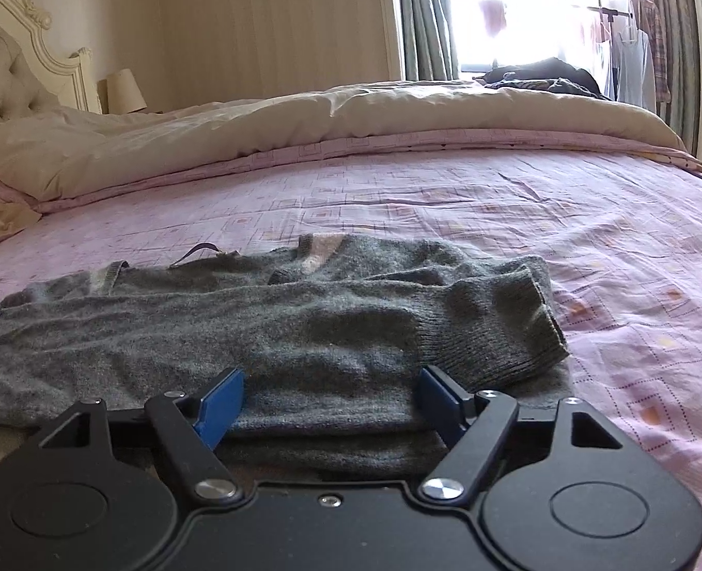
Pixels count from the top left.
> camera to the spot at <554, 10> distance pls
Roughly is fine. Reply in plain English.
The spot at <554, 10> has a depth from the camera of 164 cm.
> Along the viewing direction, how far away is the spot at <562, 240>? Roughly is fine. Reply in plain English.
The spot at <562, 240> lies at roughly 26 cm from the camera.
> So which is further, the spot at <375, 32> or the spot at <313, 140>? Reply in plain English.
Comparing the spot at <313, 140> and the spot at <375, 32>, the more distant object is the spot at <375, 32>.
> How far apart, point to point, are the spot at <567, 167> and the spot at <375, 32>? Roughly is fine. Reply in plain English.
The spot at <567, 167> and the spot at <375, 32> sit about 166 cm from each other.
